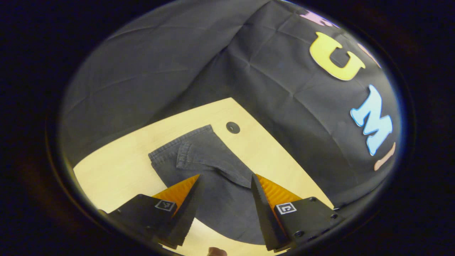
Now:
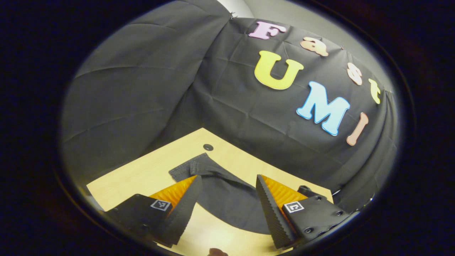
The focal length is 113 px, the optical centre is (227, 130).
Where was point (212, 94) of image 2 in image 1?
[251, 60]
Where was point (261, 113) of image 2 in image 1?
[312, 99]
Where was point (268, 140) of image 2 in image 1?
[309, 136]
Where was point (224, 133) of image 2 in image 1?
[256, 111]
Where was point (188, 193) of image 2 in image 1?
on the gripper
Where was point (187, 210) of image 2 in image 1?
on the gripper
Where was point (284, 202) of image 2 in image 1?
on the gripper
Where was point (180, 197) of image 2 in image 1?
on the gripper
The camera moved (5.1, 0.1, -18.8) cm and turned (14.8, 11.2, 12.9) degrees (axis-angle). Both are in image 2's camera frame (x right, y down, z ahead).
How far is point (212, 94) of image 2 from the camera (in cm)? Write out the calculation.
Same point in image 1: (251, 60)
Lens distortion: too large to triangulate
Depth by eye ≈ 77.3 cm
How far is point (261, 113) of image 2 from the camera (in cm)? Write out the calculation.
Same point in image 1: (312, 99)
Lens distortion: too large to triangulate
Depth by eye ≈ 66.9 cm
